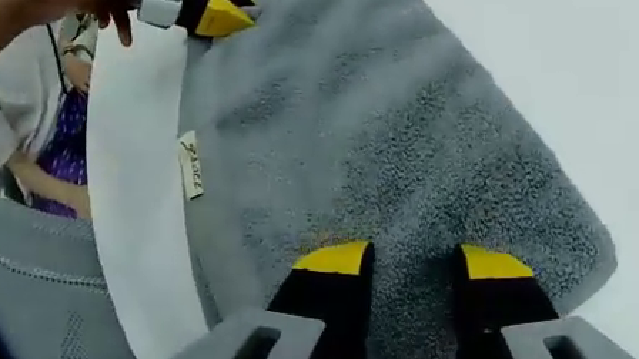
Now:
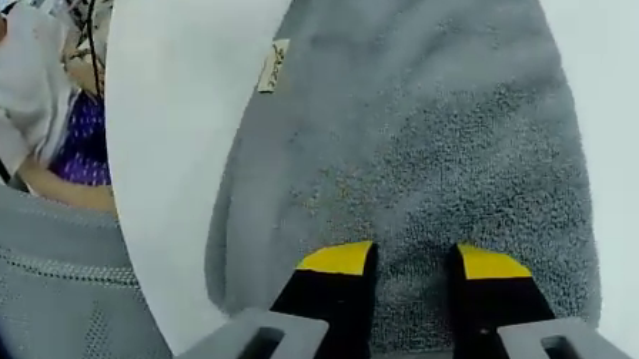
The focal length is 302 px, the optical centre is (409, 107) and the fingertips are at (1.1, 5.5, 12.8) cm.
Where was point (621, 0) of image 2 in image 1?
[617, 32]
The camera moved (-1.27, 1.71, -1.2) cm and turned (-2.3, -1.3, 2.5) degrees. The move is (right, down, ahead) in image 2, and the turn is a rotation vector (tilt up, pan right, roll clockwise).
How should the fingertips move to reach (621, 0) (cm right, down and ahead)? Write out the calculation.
Same point in image 1: (617, 32)
Lens distortion: too large to triangulate
Estimated depth ≈ 21.7 cm
Right of the camera ≈ 19.7 cm
Down from the camera ≈ -9.9 cm
Offset = (right, down, depth) - fingertips = (19.7, -9.9, 21.7) - (1.1, 5.5, 12.8) = (18.6, -15.4, 8.9) cm
Would the fingertips close on that exact spot? no
